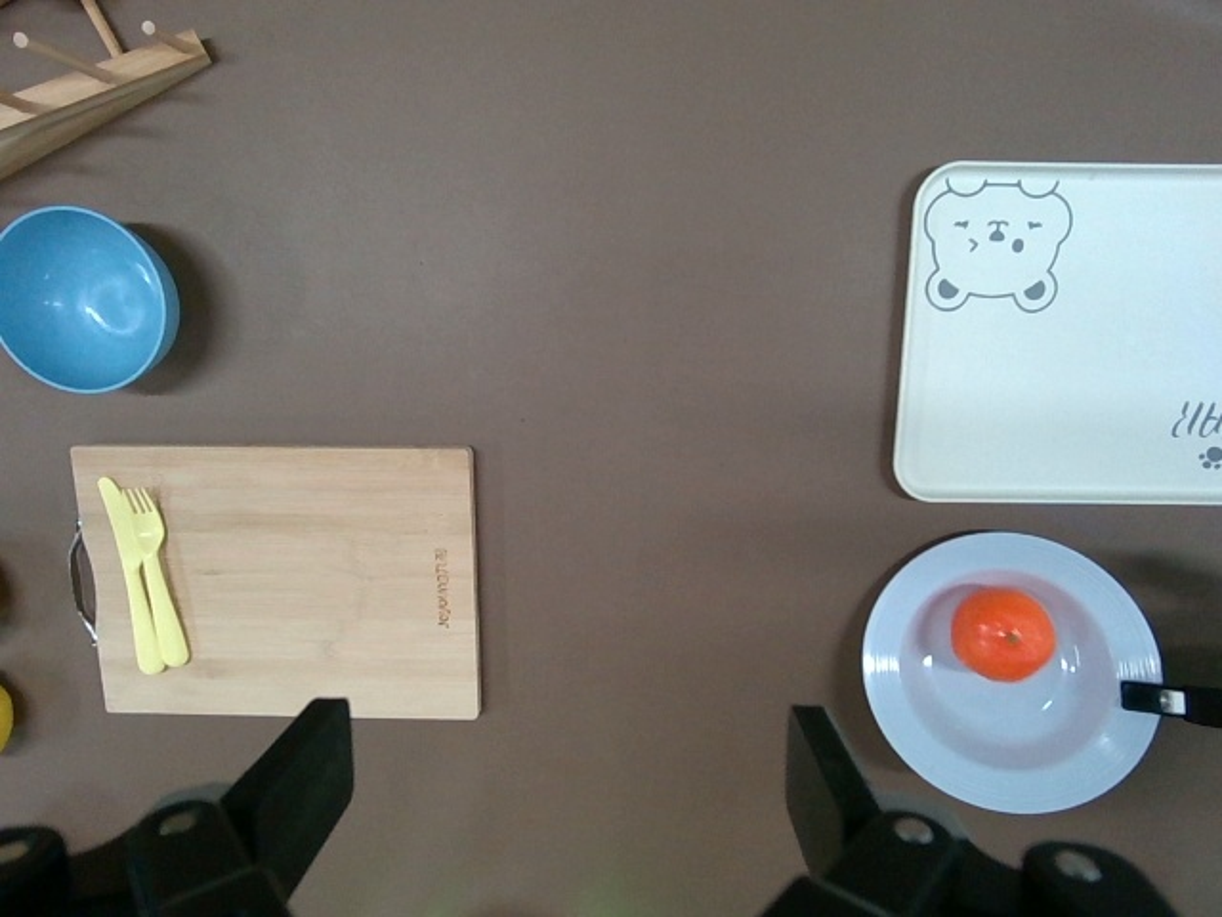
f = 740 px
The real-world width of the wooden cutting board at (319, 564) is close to 32.3 cm.
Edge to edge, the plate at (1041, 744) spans 24.9 cm.
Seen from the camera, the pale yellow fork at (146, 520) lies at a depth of 60.5 cm.
